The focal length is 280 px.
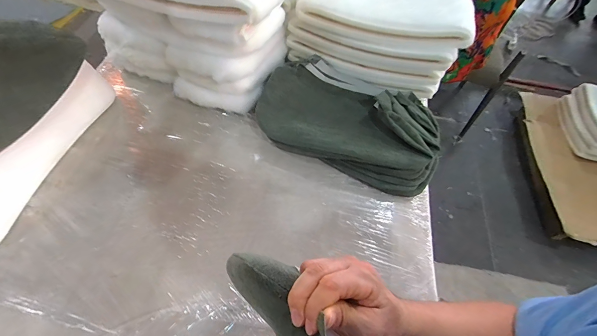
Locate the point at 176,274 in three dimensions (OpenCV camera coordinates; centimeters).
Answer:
(-24.8, 21.7, 57.2)

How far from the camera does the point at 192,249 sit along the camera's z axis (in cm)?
60.3

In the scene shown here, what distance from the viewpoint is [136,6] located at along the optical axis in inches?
24.66

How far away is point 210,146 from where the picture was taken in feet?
2.410

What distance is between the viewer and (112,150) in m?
0.710

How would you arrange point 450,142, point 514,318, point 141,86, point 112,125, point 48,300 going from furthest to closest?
1. point 450,142
2. point 141,86
3. point 112,125
4. point 48,300
5. point 514,318

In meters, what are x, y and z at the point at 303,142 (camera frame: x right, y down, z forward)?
(0.013, -0.064, 0.705)

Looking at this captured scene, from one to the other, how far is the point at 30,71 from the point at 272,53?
51.9cm

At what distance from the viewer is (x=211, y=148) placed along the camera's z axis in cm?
73.1

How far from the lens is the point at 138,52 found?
746mm

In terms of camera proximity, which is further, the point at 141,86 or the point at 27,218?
the point at 141,86

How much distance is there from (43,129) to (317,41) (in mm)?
708

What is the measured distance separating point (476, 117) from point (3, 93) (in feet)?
7.120

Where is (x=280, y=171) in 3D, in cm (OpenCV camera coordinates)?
(-4.5, 0.8, 71.3)

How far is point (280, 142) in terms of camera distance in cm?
70.7

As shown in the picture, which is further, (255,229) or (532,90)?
(532,90)

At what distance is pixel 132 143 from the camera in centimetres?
72.5

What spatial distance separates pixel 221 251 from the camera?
60.6 centimetres

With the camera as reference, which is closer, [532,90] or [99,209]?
[99,209]

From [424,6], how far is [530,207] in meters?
1.407

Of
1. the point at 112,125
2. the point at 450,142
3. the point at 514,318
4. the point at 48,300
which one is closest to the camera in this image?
the point at 514,318

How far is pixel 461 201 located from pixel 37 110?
175.5 centimetres

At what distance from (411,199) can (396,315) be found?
1.520 feet
